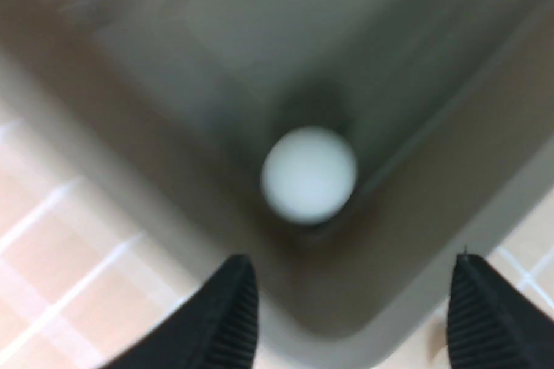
Q: I'm about to grab the white ball seen at [309, 169]. How wide is it?
a) 4 centimetres
b) 10 centimetres
c) 7 centimetres
d) 3 centimetres
A: a
Q: What depth does the camera see the white ball seen at [309, 169] at?
a) 24 centimetres
b) 12 centimetres
A: a
